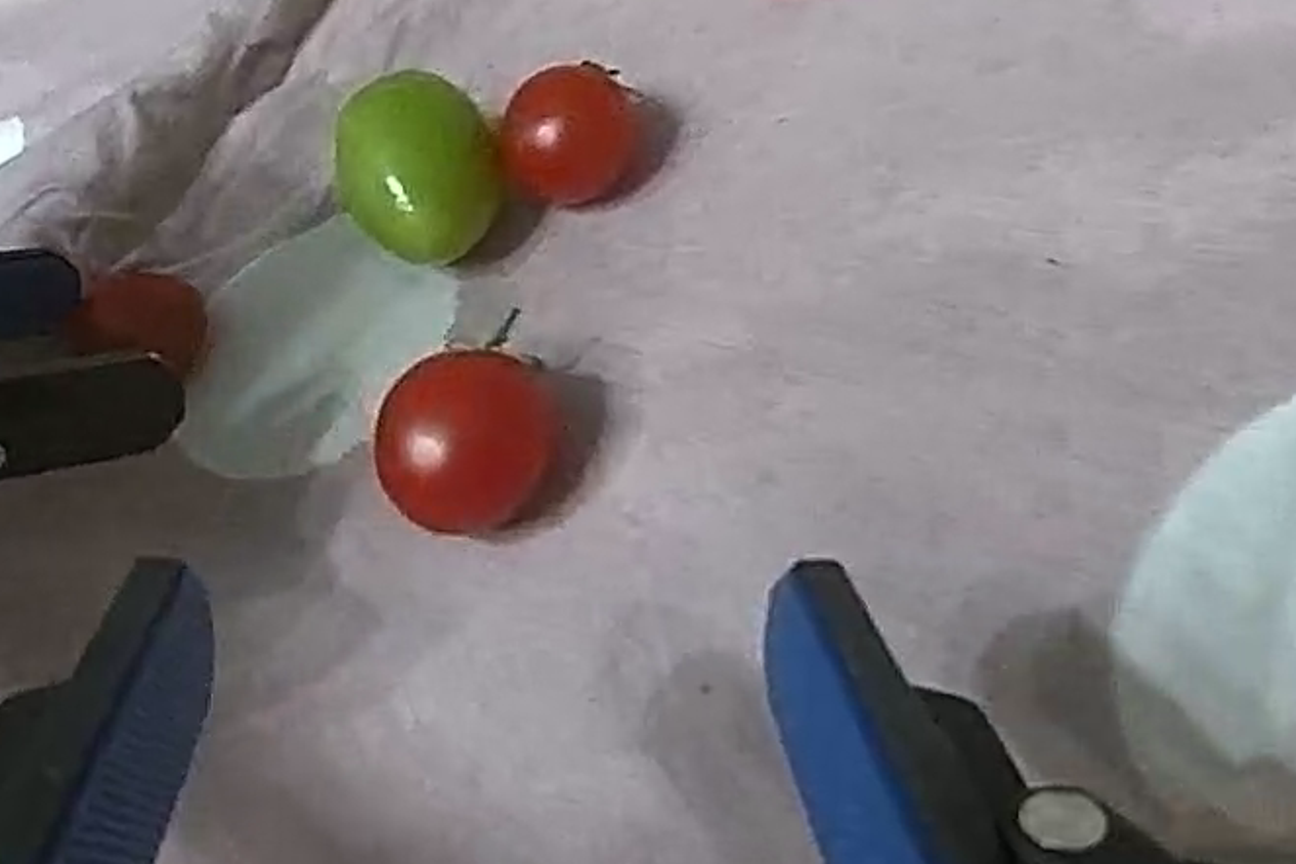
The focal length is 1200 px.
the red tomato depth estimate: 190 mm.
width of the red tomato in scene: 31 mm.
